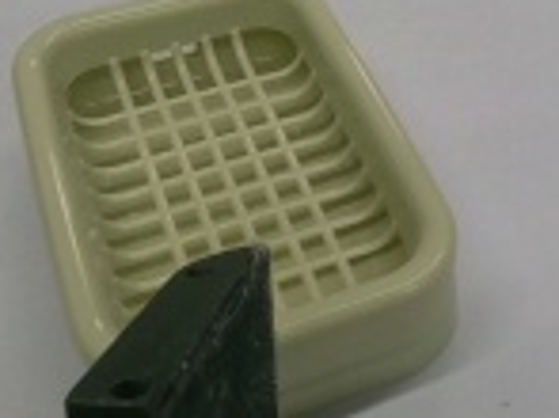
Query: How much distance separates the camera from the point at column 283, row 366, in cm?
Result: 17.5 centimetres
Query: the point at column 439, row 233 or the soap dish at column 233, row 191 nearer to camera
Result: the point at column 439, row 233
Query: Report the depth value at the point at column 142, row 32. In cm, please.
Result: 24.3 centimetres
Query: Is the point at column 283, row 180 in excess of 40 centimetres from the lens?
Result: nope
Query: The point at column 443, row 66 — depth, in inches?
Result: 10.4 inches
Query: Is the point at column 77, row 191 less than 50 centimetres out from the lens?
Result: yep
